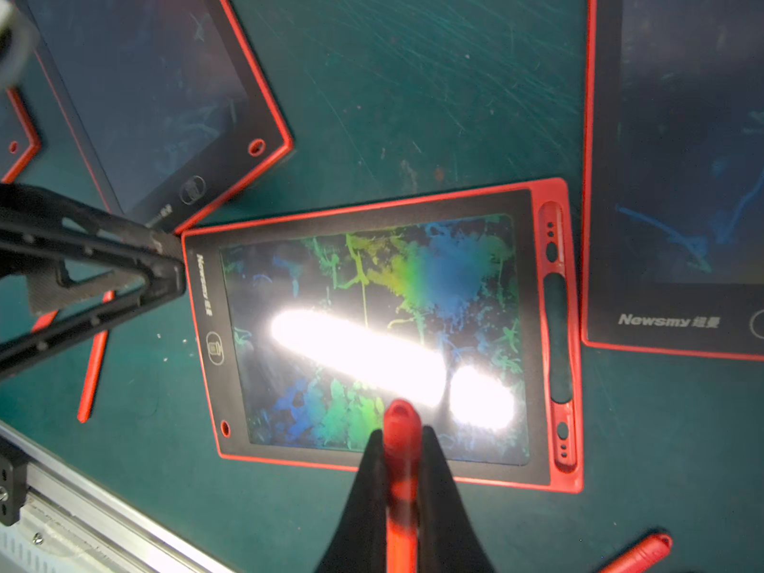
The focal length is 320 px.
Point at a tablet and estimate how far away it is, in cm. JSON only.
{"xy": [412, 299], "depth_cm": 17.4}
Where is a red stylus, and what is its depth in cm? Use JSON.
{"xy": [654, 547], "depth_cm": 15.5}
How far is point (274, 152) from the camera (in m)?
0.184
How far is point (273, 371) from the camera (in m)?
0.204
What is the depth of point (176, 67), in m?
0.195
